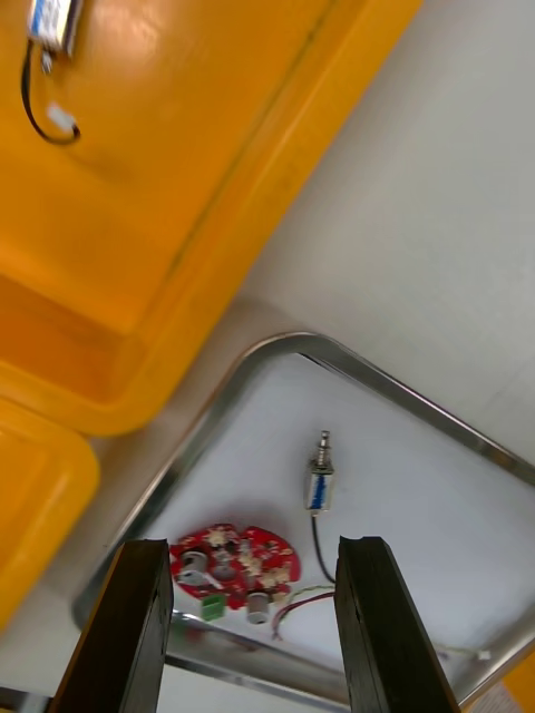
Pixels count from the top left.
Question: What's the camera's distance to point (x=155, y=23) (inches)? Number only.
Answer: 7.4

Question: Report the depth value at point (x=223, y=59). Give it in inches. Number only.
Answer: 7.7

Question: camera to point (x=185, y=564) distance pls
Give it in inches. Number only.
Answer: 11.1

Question: Based on this photo, what's the distance between point (x=84, y=184) and point (x=247, y=480) (inches)? Number only.
Answer: 7.7

Question: Which has the lower depth value, point (x=294, y=301) or point (x=84, y=184)?
Answer: point (x=84, y=184)

